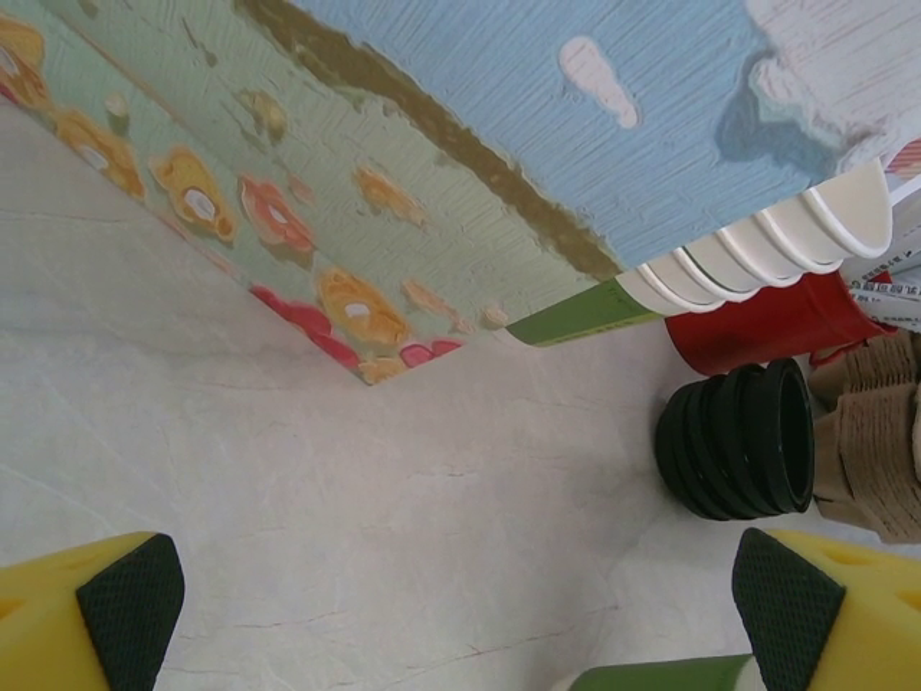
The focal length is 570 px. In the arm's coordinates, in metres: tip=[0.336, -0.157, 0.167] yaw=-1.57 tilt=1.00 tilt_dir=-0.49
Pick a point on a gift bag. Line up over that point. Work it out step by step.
Gift bag: at (433, 173)
Spot straight below the gripper: (211, 568)
Gap right in the image ≈ 0.007 m
Gap up in the image ≈ 0.093 m
Image right, in the arm's axes = (cos(yaw), sin(yaw)) = (cos(-1.57), sin(-1.57)) = (0.001, -1.000)
Image up, in the arm's axes = (-sin(yaw), cos(yaw)) = (1.000, 0.001)
Move = gap right × image right + gap up × image up = 0.007 × (0.001, -1.000) + 0.093 × (1.000, 0.001) = (0.093, -0.007) m
Goal = tip + move = (0.336, -0.157) + (0.093, -0.007) = (0.429, -0.164) m
Length of the move = √(0.093² + (-0.007)²) = 0.093 m
Lined up to begin with (within 0.02 m)? 0.093 ≥ 0.02, so no
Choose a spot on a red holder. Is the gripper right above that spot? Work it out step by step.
Red holder: at (777, 324)
Spot straight below the gripper: (211, 568)
Gap right in the image ≈ 0.306 m
Gap up in the image ≈ 0.145 m
Image right, in the arm's axes = (cos(yaw), sin(yaw)) = (cos(-1.57), sin(-1.57)) = (0.001, -1.000)
Image up, in the arm's axes = (-sin(yaw), cos(yaw)) = (1.000, 0.001)
Move = gap right × image right + gap up × image up = 0.306 × (0.001, -1.000) + 0.145 × (1.000, 0.001) = (0.145, -0.306) m
Goal = tip + move = (0.336, -0.157) + (0.145, -0.306) = (0.481, -0.463) m
Length of the move = √(0.145² + (-0.306)²) = 0.339 m
Lined up (within 0.02 m)? 0.339 ≥ 0.02, so no
